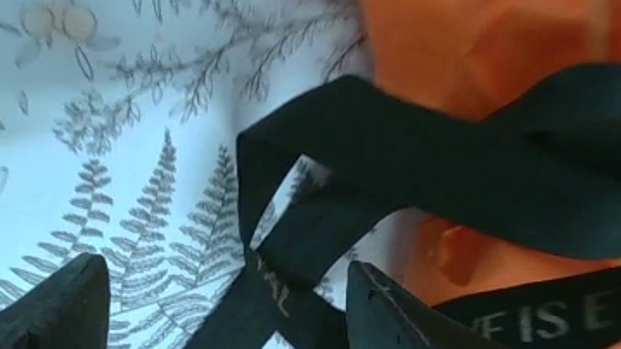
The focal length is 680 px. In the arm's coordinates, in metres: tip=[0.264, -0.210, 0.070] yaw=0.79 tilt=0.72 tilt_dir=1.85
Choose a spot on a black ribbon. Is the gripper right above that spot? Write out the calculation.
Black ribbon: pixel (504, 160)
Spot straight below the gripper: (150, 204)
Offset right in the picture ≈ 0.057 m
Offset up in the picture ≈ 0.024 m
Picture right, in the arm's axes = (cos(yaw), sin(yaw)) = (cos(0.79), sin(0.79)) = (0.704, 0.710)
Picture up, in the arm's axes = (-sin(yaw), cos(yaw)) = (-0.710, 0.704)
Move = offset right × picture right + offset up × picture up = 0.057 × (0.704, 0.710) + 0.024 × (-0.710, 0.704) = (0.023, 0.057) m
New position = tip + move = (0.264, -0.210) + (0.023, 0.057) = (0.287, -0.153) m
Length of the move = √(0.023² + 0.057²) = 0.061 m
Lined up (within 0.02 m)? 0.061 ≥ 0.02, so no
